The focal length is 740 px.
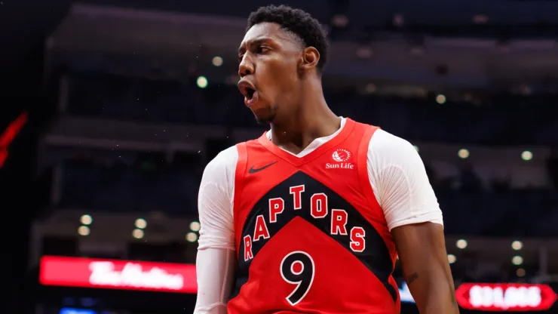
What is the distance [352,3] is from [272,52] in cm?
2051

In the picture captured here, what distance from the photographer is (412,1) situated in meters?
22.9

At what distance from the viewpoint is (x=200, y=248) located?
297cm

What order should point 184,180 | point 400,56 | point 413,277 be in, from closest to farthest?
point 413,277 → point 184,180 → point 400,56

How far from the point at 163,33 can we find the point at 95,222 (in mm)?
5954

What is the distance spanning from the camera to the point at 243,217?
2.87 metres

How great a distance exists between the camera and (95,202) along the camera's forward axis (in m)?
18.8

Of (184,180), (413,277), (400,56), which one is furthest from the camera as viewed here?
(400,56)

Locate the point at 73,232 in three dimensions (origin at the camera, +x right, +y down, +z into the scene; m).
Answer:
(-6.12, 2.26, 22.09)

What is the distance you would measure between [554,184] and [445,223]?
5.18m

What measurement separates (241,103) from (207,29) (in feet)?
9.27

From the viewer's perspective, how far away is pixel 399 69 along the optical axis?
23578 mm

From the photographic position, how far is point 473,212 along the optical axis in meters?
20.1

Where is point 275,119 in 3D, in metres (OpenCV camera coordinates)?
(-0.01, -0.15, 2.97)

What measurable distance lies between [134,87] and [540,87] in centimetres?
1277

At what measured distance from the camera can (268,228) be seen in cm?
278

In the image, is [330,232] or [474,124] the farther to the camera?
[474,124]

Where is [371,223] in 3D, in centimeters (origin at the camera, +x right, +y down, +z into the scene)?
(34, 24, 272)

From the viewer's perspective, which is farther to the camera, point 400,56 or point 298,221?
point 400,56

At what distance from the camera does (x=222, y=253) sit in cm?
295

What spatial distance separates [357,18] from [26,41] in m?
10.3

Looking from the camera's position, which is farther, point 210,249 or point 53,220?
point 53,220

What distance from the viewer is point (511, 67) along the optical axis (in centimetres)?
2362
